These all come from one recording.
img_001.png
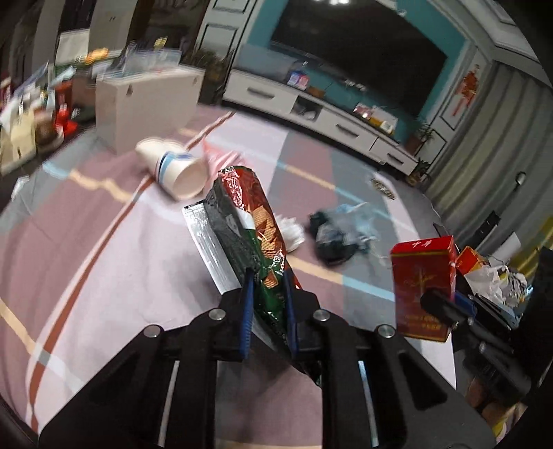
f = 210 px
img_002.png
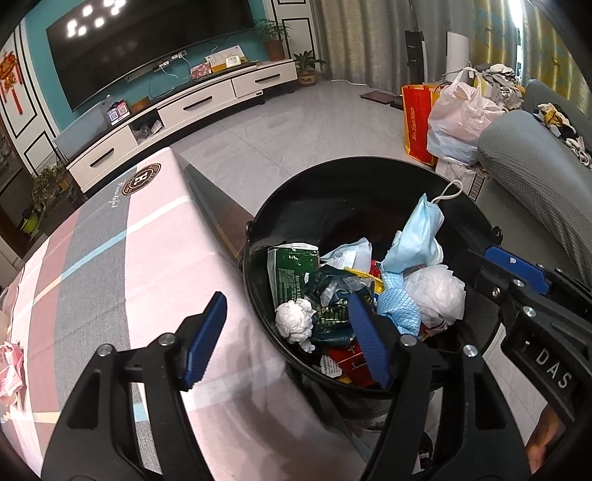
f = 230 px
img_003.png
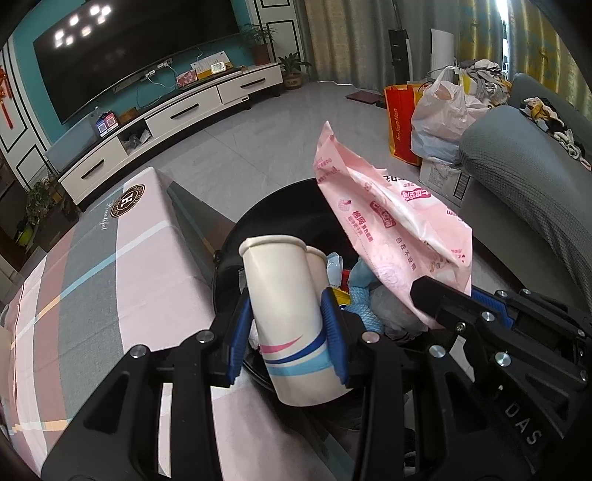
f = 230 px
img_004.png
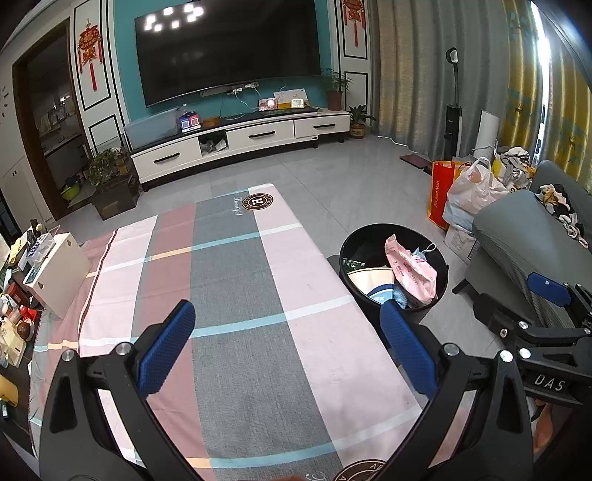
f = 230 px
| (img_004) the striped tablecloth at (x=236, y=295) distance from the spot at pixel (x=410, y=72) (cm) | 250.9 |
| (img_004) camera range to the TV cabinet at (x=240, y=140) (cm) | 179.9 |
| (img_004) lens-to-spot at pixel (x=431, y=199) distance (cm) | 109.5 |
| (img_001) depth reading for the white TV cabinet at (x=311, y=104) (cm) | 164.2 |
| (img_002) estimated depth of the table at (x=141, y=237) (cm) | 22.4 |
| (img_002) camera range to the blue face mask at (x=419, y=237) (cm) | 19.0 |
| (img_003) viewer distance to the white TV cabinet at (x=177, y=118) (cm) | 140.9 |
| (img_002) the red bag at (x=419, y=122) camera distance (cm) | 75.6 |
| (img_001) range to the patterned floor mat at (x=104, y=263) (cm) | 15.9 |
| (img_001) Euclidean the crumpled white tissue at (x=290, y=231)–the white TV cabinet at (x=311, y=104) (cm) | 180.1 |
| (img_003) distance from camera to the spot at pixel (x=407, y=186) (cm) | 12.1 |
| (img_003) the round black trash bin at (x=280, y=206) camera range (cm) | 24.9 |
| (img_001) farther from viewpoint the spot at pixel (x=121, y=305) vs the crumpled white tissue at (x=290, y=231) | crumpled white tissue at (x=290, y=231) |
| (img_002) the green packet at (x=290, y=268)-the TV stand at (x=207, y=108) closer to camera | green packet |
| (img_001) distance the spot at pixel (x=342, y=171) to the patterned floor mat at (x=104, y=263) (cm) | 49.5 |
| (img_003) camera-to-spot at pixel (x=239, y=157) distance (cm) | 118.1 |
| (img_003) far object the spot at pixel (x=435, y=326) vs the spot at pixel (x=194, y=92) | spot at pixel (x=194, y=92) |
